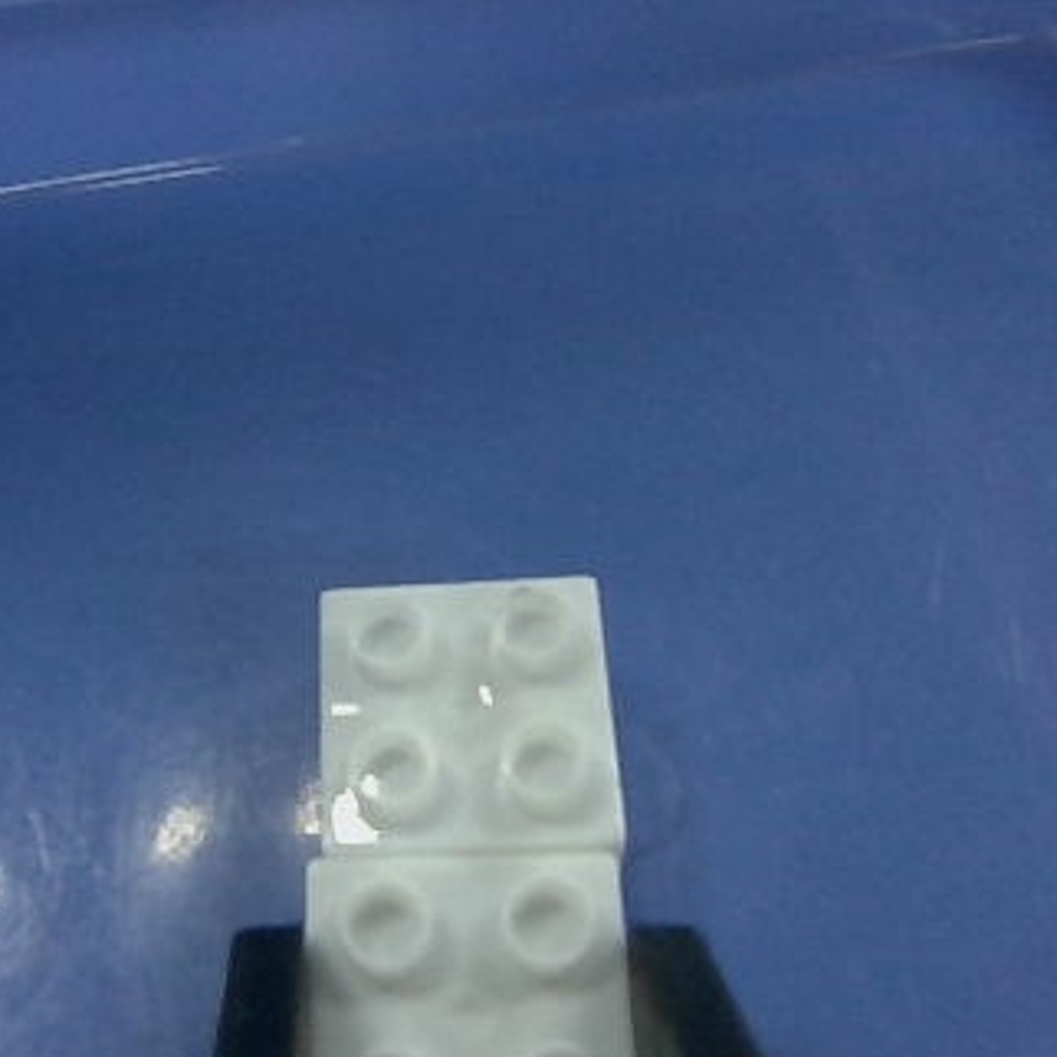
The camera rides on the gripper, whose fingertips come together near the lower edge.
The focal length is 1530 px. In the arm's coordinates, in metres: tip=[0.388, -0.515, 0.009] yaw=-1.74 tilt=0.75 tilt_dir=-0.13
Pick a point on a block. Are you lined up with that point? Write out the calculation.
Block: at (467, 736)
Spot straight below the gripper: (467, 1022)
Error right in the image ~ 0.002 m
Error up in the image ~ 0.026 m
Image right, in the arm's axes = (cos(yaw), sin(yaw)) = (cos(-1.74), sin(-1.74)) = (-0.168, -0.986)
Image up, in the arm's axes = (-sin(yaw), cos(yaw)) = (0.986, -0.168)
Move = error right * image right + error up * image up = 0.002 * (-0.168, -0.986) + 0.026 * (0.986, -0.168) = (0.025, -0.006) m
New position = tip + move = (0.388, -0.515) + (0.025, -0.006) = (0.413, -0.521) m
Length of the move = sqrt(0.025**2 + (-0.006)**2) = 0.026 m
Lined up (within 0.02 m)? 0.026 >= 0.02, so no
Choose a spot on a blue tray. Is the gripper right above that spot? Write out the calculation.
Blue tray: at (848, 241)
Spot straight below the gripper: (467, 1022)
Error right in the image ~ 0.063 m
Error up in the image ~ 0.113 m
Image right, in the arm's axes = (cos(yaw), sin(yaw)) = (cos(-1.74), sin(-1.74)) = (-0.168, -0.986)
Image up, in the arm's axes = (-sin(yaw), cos(yaw)) = (0.986, -0.168)
Move = error right * image right + error up * image up = 0.063 * (-0.168, -0.986) + 0.113 * (0.986, -0.168) = (0.101, -0.081) m
New position = tip + move = (0.388, -0.515) + (0.101, -0.081) = (0.489, -0.596) m
Length of the move = sqrt(0.101**2 + (-0.081)**2) = 0.129 m
Lined up (within 0.02 m)? 0.129 >= 0.02, so no
